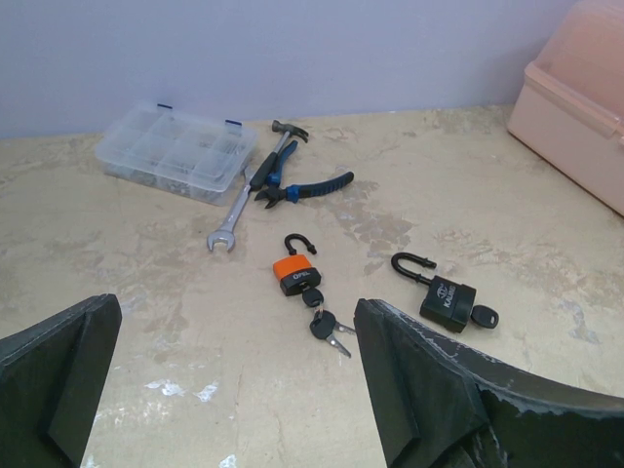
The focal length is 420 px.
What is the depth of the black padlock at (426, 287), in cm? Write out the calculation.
True size ≈ 12.5 cm
Edges: (391, 264), (487, 328)
Apparent size = √((487 − 391)² + (328 − 264)²) = 115 px
Distance from the camera = focal length × true size ÷ apparent size = 420 × 12.5 ÷ 115 = 45.7 cm
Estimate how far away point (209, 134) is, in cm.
62.4
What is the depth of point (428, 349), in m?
0.09
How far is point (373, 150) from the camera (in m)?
0.67
